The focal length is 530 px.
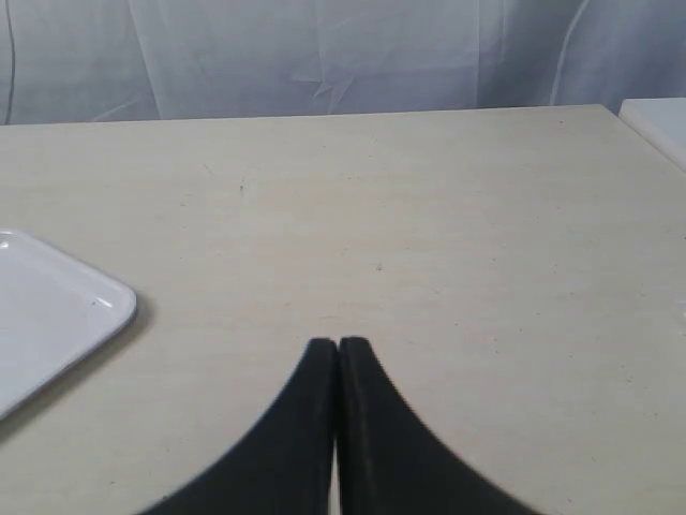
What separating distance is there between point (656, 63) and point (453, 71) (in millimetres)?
284

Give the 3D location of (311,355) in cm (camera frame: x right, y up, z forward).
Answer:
(-0.6, -2.4, 10.3)

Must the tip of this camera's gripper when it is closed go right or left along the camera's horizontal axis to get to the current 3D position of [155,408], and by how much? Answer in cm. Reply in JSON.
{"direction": "left", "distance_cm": 10.8}

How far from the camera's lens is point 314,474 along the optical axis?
2.66 inches

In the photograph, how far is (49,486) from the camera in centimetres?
27.5

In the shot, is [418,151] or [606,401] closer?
[606,401]

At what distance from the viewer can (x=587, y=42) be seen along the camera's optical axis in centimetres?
73.8

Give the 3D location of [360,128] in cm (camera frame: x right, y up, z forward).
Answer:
(2.3, 12.7, 62.8)

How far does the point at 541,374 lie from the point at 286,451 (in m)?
0.287

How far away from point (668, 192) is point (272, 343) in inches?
15.19

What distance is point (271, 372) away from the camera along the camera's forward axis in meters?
0.331

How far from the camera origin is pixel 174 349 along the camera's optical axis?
1.146 ft

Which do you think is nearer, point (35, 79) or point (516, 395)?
point (516, 395)

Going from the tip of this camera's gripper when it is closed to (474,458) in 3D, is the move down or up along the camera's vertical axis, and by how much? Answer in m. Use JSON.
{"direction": "down", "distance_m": 0.086}

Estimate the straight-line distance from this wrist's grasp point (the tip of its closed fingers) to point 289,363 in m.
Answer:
0.224

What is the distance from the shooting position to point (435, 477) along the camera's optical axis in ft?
0.220

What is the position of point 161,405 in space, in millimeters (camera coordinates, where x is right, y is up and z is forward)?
(-106, -100, 314)

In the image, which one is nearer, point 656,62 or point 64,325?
point 64,325

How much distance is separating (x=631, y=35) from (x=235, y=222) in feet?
2.019

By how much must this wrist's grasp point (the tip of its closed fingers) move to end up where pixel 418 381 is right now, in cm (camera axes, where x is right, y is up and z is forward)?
(4.7, -5.7, 20.2)

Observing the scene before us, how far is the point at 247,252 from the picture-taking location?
0.433 metres

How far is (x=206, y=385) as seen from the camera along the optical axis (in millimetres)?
324

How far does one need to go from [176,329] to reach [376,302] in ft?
0.462

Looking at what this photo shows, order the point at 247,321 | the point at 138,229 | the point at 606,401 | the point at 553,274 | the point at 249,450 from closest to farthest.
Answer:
the point at 249,450
the point at 606,401
the point at 247,321
the point at 553,274
the point at 138,229

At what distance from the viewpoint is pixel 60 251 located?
43.2cm

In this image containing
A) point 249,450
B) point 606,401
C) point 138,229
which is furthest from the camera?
point 138,229

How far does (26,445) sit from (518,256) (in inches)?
13.83
